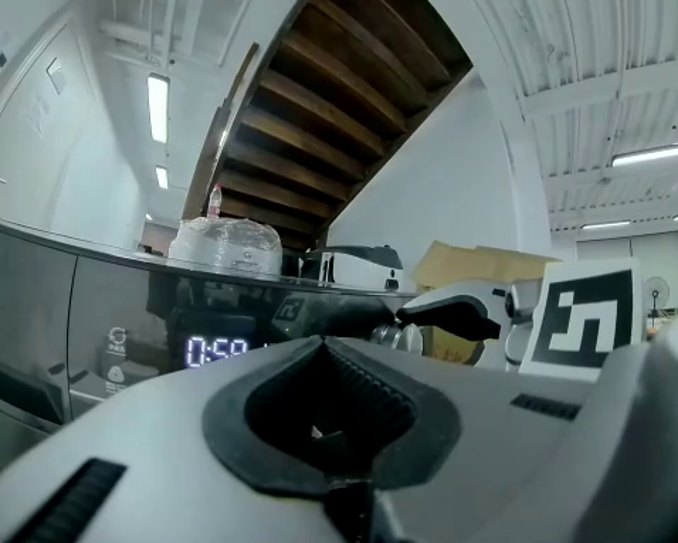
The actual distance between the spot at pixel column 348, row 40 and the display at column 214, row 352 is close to 156.8 cm.
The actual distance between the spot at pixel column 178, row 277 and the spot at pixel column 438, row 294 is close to 21.8 cm.
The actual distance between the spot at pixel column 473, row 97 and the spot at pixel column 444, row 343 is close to 172.5 cm.
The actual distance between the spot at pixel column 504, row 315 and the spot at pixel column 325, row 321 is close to 14.1 cm.
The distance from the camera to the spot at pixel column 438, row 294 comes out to 20.5 cm.
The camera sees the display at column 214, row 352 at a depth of 12.5 cm.
